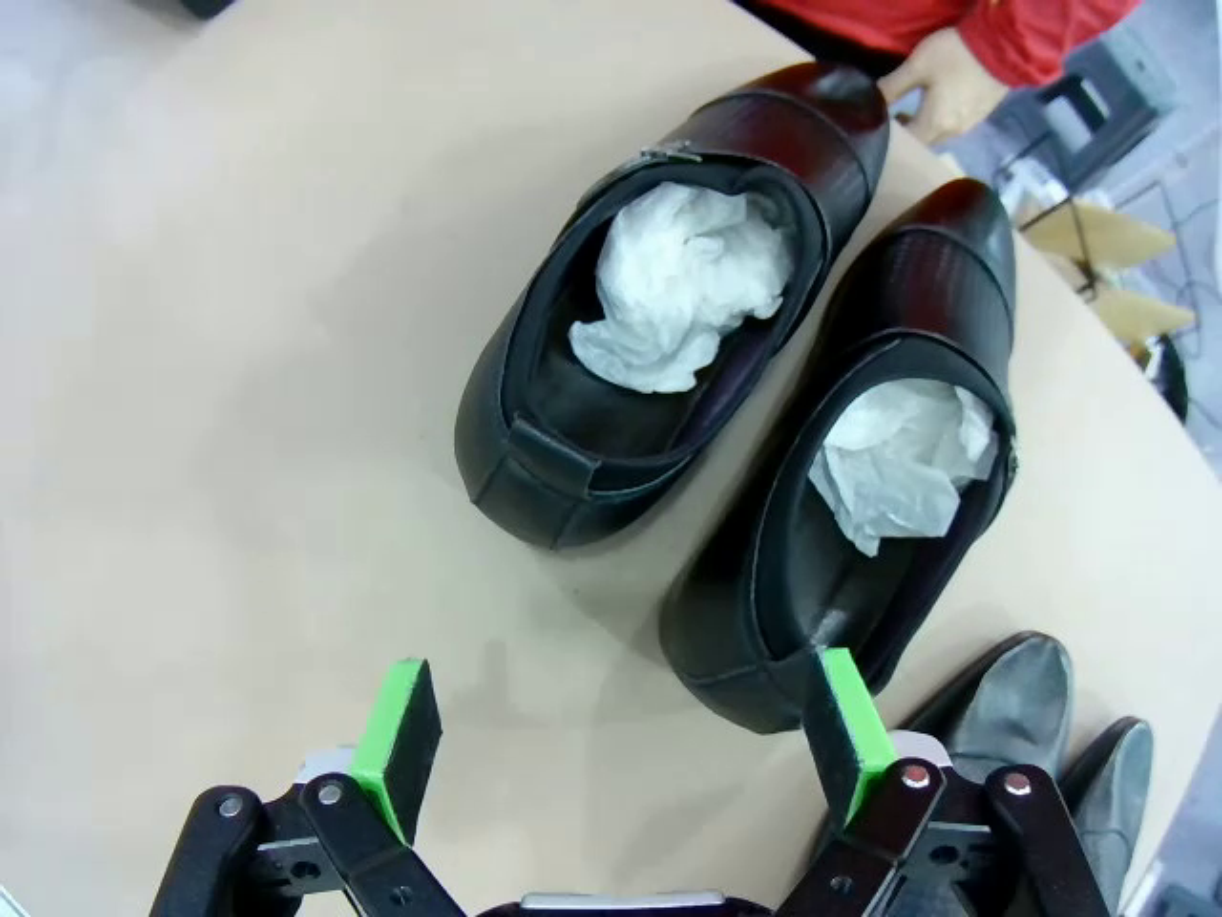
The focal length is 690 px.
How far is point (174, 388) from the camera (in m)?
0.244
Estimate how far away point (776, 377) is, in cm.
28.6
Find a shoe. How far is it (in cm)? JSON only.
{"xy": [566, 453], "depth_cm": 17.1}
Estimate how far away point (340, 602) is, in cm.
24.4
